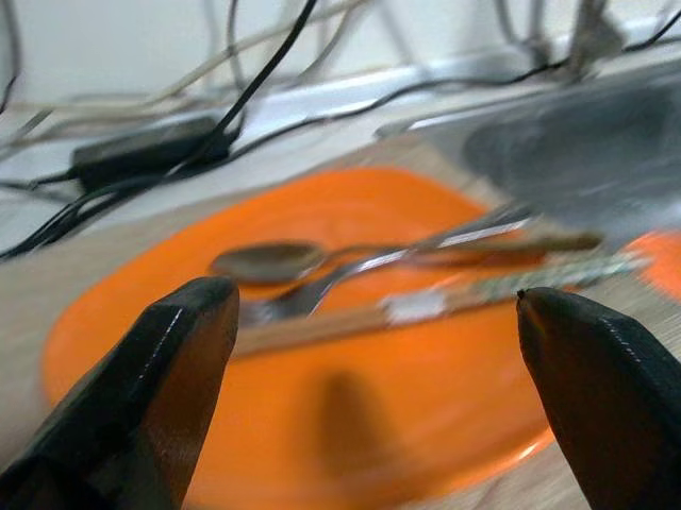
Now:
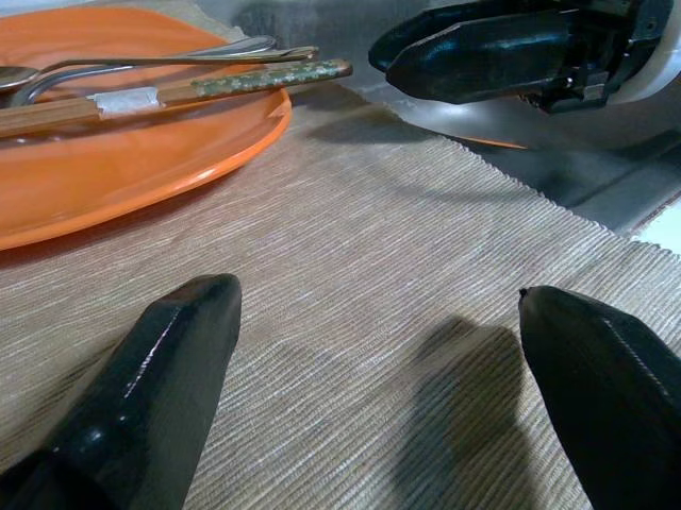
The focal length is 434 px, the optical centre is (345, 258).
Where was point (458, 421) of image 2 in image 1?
out of view
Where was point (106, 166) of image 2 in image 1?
[404, 385]
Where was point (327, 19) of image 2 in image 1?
[549, 131]
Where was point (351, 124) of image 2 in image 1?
hidden
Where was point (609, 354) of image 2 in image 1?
on the gripper
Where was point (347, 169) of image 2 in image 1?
hidden
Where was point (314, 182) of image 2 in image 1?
hidden
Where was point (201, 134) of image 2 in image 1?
[485, 344]
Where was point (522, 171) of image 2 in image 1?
out of view
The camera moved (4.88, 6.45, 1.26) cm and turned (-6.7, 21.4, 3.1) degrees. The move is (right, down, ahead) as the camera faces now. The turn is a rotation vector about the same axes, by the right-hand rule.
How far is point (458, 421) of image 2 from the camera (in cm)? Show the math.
Same point in image 1: out of view, so can't triangulate
Depth: about 9.6 cm
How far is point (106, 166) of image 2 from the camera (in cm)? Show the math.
Same point in image 1: (404, 385)
Lens distortion: small
Corrected for the turn = (404, 385) rotated by (6.7, -21.4, -3.1) degrees = (246, 334)
Shift in y = 334 - 166 = 168 px
Pixels from centre = 334 - 258 = 76 px
Depth = (focal length * move down - pixels from centre * move ahead) / shift = (434 * 6.45 - 76 * 1.26) / 168 = (2799.3 - 95.76) / 168 = 2703.54 / 168 = 16.1 cm
